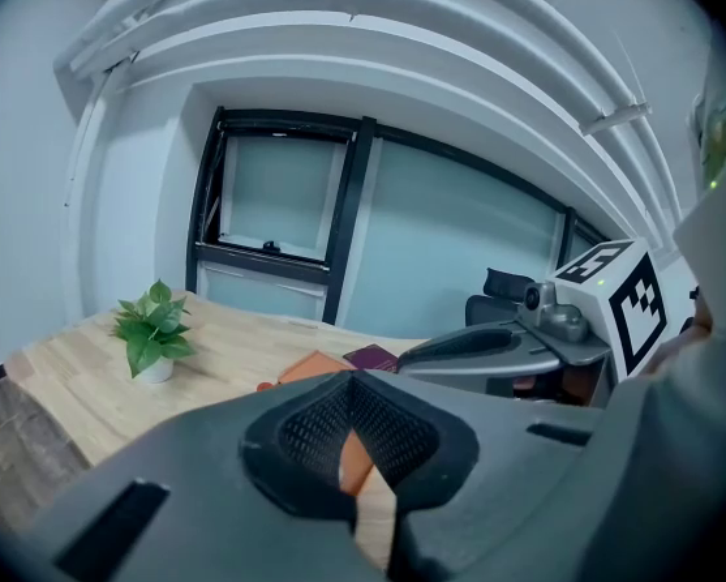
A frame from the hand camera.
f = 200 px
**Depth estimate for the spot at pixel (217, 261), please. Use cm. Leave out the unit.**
97.9

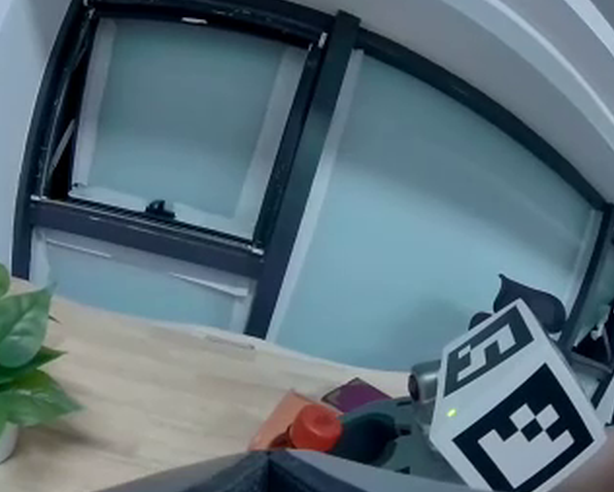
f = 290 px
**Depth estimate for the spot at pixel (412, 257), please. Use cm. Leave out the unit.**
115.9

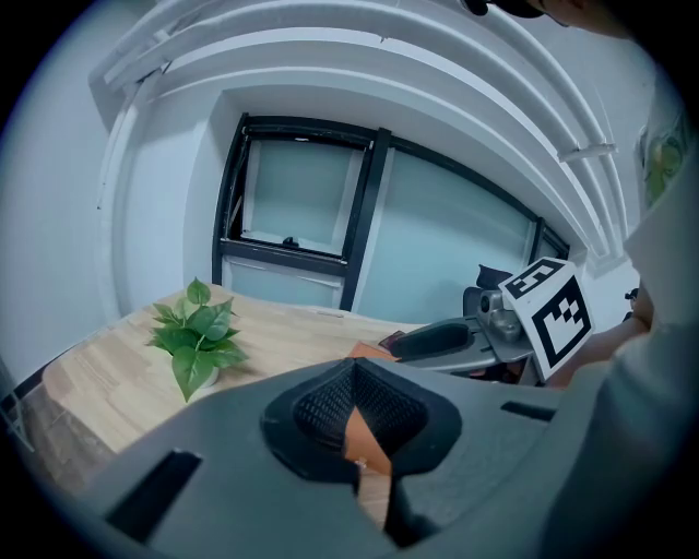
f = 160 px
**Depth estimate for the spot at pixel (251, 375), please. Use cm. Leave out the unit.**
32.0

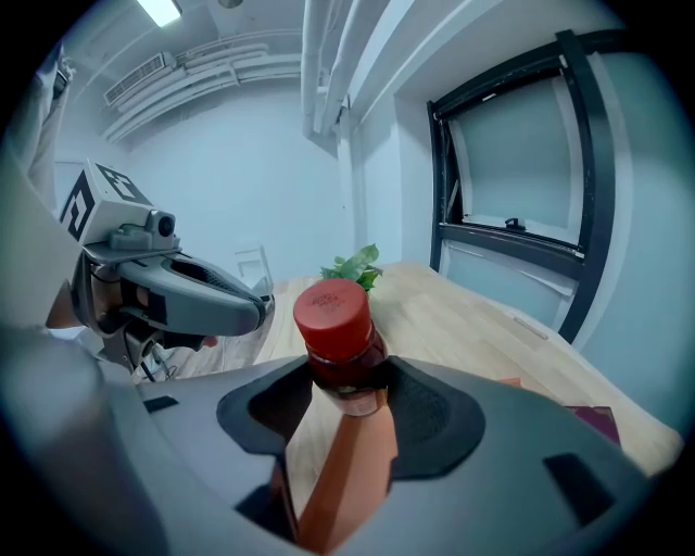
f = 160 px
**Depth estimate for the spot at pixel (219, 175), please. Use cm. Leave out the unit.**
142.7

